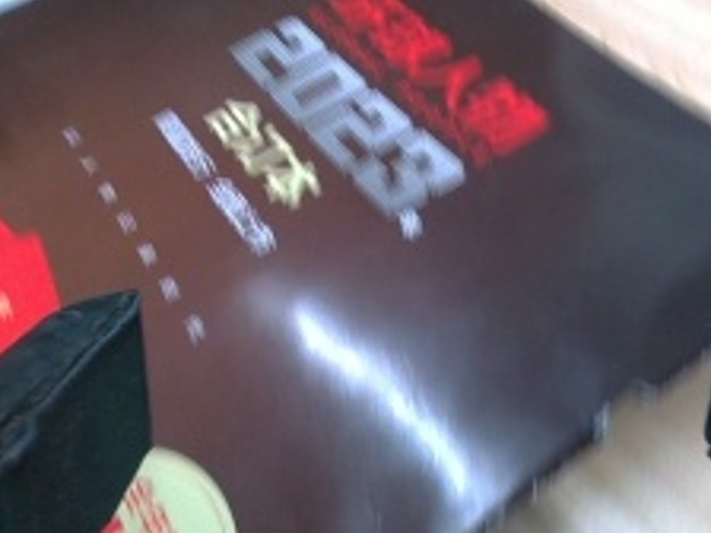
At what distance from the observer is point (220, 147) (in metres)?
0.177

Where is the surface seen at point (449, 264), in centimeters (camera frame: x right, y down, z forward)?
(2.0, 0.0, 14.9)

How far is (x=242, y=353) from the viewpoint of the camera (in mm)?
142

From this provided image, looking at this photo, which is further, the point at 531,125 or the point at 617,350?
the point at 531,125

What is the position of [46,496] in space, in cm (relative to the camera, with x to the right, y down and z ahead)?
(-3.1, 2.3, 6.8)

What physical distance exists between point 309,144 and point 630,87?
8.2cm

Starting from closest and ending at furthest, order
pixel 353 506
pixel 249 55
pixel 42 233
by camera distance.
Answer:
pixel 353 506 < pixel 42 233 < pixel 249 55

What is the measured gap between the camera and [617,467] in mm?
152

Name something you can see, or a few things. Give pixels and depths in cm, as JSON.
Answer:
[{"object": "cover", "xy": [366, 217], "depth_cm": 15.9}]

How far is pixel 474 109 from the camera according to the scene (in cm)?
17.4

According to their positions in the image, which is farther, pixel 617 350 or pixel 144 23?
pixel 144 23

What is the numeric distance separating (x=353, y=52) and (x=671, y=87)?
0.350ft

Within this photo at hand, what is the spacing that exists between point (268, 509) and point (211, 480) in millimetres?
12

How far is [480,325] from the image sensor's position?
0.140m

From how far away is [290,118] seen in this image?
0.180 m

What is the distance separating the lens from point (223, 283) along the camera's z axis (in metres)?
0.153

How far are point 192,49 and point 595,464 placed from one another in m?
0.155

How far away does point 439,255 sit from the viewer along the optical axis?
15.0 centimetres
